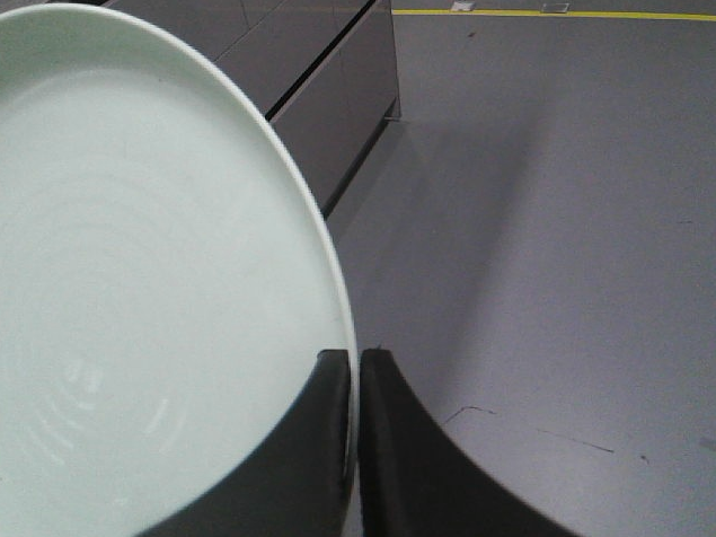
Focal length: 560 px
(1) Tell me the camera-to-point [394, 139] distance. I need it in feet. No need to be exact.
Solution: 7
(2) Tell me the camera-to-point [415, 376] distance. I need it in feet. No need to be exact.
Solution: 4
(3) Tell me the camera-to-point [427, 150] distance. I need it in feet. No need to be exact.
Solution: 6
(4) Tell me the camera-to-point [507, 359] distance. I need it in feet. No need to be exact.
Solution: 4
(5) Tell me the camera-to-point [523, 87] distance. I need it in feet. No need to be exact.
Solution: 7
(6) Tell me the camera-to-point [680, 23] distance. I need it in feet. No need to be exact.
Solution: 8
